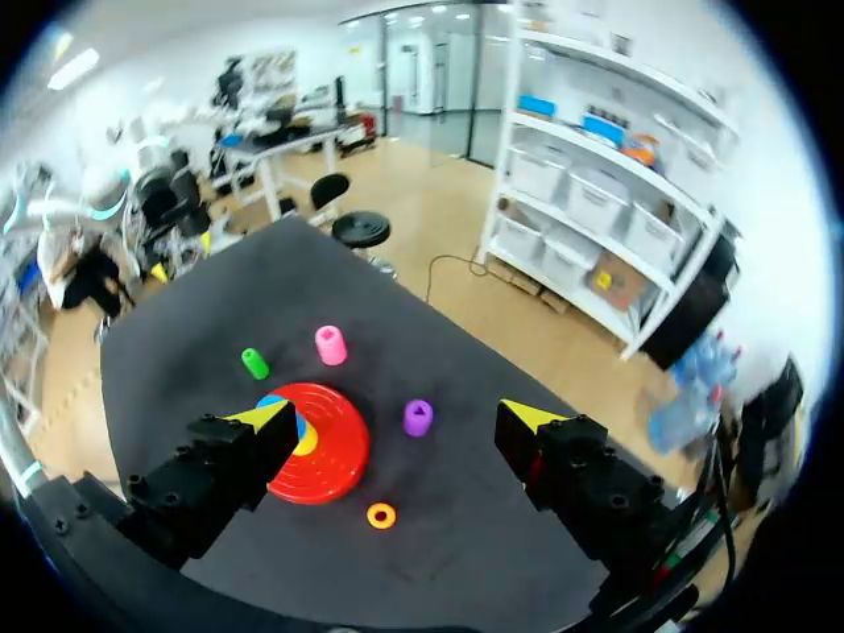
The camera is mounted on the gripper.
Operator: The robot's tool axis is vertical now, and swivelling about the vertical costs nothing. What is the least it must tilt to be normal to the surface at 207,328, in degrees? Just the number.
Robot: 0
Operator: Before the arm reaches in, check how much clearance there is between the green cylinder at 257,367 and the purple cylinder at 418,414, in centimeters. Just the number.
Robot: 21.9
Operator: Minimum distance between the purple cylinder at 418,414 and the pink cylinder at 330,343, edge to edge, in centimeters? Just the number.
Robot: 13.2
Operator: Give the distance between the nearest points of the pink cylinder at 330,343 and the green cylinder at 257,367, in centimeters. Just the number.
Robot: 8.4
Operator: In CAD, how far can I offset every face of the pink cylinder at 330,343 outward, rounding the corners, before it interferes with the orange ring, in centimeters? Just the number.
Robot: 21.3
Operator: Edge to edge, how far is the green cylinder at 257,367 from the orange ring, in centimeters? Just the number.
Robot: 24.6
